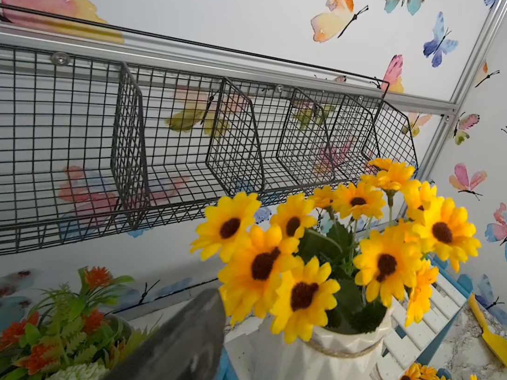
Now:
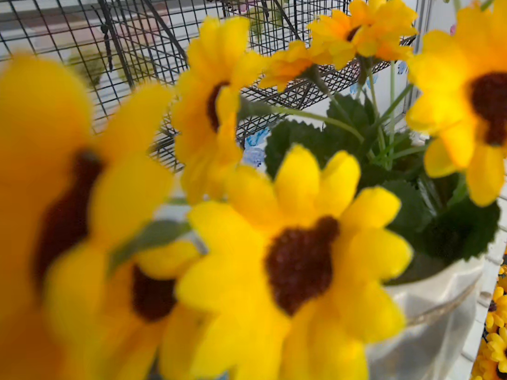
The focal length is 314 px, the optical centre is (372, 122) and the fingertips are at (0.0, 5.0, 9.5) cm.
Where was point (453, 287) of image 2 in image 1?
[355, 344]
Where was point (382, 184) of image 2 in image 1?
[337, 279]
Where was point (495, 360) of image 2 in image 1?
out of view
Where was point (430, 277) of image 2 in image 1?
[347, 335]
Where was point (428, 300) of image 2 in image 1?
[341, 344]
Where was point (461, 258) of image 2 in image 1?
[364, 332]
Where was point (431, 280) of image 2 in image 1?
[347, 336]
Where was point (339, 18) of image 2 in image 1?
[351, 189]
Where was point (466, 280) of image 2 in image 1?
[363, 344]
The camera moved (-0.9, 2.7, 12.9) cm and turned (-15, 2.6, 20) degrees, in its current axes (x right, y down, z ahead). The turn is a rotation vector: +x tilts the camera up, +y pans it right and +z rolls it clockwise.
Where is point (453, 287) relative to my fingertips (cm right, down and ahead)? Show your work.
In image 1: (355, 344)
Lens distortion: small, but non-square pixels can throw off triangulation
Estimated depth ≈ 9.9 cm
Right of the camera ≈ 2.5 cm
Down from the camera ≈ 4.9 cm
Offset = (right, down, depth) - fingertips = (2.5, 4.9, 9.9) - (0.0, 5.0, 9.5) = (2.5, -0.1, 0.4) cm
Between the fingers? maybe
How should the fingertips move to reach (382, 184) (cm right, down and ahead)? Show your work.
In image 1: (337, 279)
Lens distortion: small, but non-square pixels can throw off triangulation
Estimated depth ≈ 11.4 cm
Right of the camera ≈ 0.4 cm
Down from the camera ≈ 2.1 cm
Offset = (right, down, depth) - fingertips = (0.4, 2.1, 11.4) - (0.0, 5.0, 9.5) = (0.4, -2.9, 1.9) cm
Between the fingers? no
